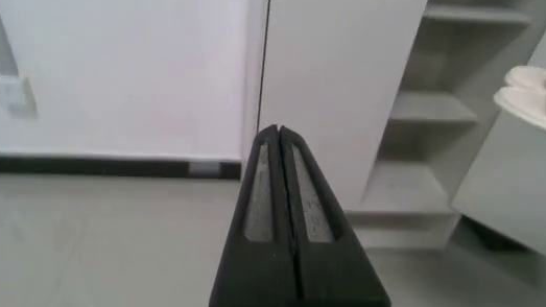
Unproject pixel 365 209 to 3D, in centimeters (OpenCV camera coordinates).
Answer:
(17.6, 10.7, 66.9)

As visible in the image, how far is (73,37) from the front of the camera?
62.3cm

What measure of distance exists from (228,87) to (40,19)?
373 millimetres

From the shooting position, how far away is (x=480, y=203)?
2.104ft

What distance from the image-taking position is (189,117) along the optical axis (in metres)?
0.743

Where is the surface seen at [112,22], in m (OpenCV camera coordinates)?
(-0.304, -0.248, 0.619)

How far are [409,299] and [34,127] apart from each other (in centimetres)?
85.4

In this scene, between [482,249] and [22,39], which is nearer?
[22,39]

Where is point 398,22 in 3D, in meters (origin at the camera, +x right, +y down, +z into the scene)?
(0.165, -0.174, 0.463)

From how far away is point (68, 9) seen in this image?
23.57 inches

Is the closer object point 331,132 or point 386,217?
point 331,132

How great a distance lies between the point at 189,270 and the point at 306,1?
506 millimetres

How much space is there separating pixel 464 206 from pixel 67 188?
0.834 m

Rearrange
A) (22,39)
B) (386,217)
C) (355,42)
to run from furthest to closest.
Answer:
1. (386,217)
2. (22,39)
3. (355,42)

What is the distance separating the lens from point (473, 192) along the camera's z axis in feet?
2.106

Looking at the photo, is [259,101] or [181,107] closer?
[259,101]

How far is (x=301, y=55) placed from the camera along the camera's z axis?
18.42 inches

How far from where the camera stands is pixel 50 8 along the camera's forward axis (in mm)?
594

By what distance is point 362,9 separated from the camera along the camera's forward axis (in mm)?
447

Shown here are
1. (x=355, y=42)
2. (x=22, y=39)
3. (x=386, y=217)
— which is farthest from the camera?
(x=386, y=217)

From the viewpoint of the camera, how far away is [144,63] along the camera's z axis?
66.8 cm

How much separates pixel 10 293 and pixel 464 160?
0.843 metres

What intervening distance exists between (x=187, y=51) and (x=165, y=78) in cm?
7.5
